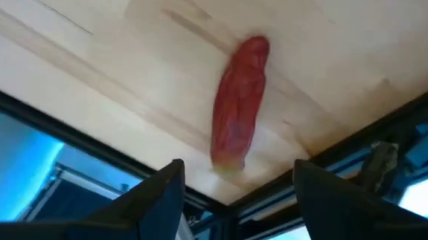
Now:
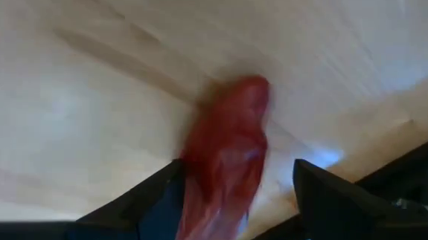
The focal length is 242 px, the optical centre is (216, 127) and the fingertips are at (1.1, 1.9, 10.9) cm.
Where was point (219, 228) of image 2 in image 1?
[237, 131]
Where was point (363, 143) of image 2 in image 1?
[349, 94]
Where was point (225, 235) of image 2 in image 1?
[243, 140]
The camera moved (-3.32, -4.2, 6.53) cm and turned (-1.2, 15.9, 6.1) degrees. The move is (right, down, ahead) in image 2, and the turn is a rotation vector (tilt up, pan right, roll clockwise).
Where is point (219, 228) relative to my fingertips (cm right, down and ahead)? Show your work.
In image 1: (237, 131)
Lens distortion: small
Without the rotation = (237, 131) rotated by (1.2, -15.9, -6.1) degrees = (169, 127)
Disparity in y = 127 − 228 = -101 px
Pixels from centre = 127 − 127 = 0 px
Depth = (focal length × move down − pixels from centre × move ahead) / disparity = (242 × (-4.2) − 0 × 6.53) / (-101) = (-1016.4 − 0) / (-101) = -1016.4 / (-101) = 10.1 cm
Right of the camera = (x − centre x) × depth / focal length = (219 − 216) × 10.1 / 242 = 0.1 cm
Down from the camera = (y − centre y) × depth / focal length = (228 − 127) × 10.1 / 242 = 4.2 cm
Offset = (right, down, depth) − fingertips = (0.1, 4.2, 10.1) − (1.1, 1.9, 10.9) = (-1.0, 2.3, -0.8) cm
If I closed now, would that point be between the fingertips? no
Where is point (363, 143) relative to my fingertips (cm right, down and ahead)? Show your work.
In image 1: (349, 94)
Lens distortion: small
Without the rotation = (349, 94) rotated by (1.2, -15.9, -6.1) degrees = (268, 83)
Disparity in x = 268 − 363 = -95 px
Pixels from centre = 268 − 216 = 52 px
Depth = (focal length × move right − pixels from centre × move ahead) / disparity = (242 × (-3.32) − 52 × 6.53) / (-95) = (-803.44 − 339.56) / (-95) = -1143 / (-95) = 12.0 cm
Right of the camera = (x − centre x) × depth / focal length = (363 − 216) × 12.0 / 242 = 7.3 cm
Down from the camera = (y − centre y) × depth / focal length = (143 − 127) × 12.0 / 242 = 0.8 cm
Offset = (right, down, depth) − fingertips = (7.3, 0.8, 12.0) − (1.1, 1.9, 10.9) = (6.2, -1.1, 1.1) cm
If I closed now, would that point be between the fingertips? no
